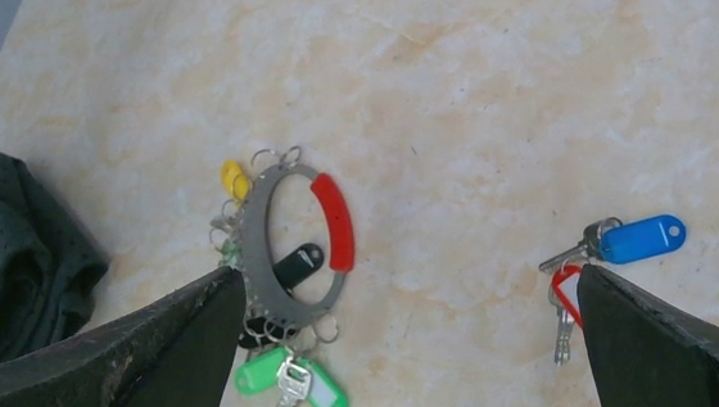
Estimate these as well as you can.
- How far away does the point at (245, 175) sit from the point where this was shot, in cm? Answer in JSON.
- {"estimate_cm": 47.2}
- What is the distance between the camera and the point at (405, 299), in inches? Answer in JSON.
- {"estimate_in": 14.7}
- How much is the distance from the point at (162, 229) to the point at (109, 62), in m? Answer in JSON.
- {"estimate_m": 0.224}
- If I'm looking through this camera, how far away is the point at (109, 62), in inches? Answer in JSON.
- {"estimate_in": 24.2}
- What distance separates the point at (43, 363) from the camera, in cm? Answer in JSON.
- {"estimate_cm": 8.8}
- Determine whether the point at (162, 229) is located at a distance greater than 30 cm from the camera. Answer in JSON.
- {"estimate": true}
